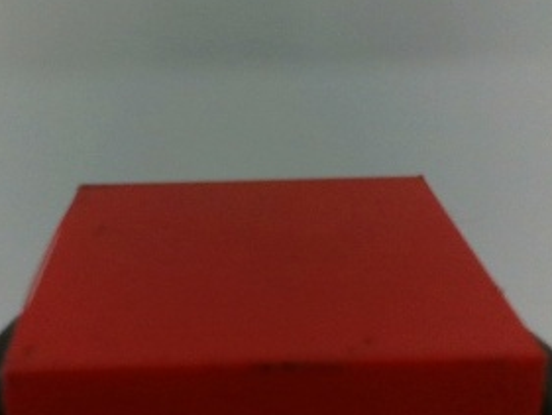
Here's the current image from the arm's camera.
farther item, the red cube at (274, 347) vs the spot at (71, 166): the spot at (71, 166)
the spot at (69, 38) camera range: 19.4 cm
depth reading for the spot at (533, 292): 21.1 cm
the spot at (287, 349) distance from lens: 9.4 cm
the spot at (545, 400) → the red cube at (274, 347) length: 3.3 cm
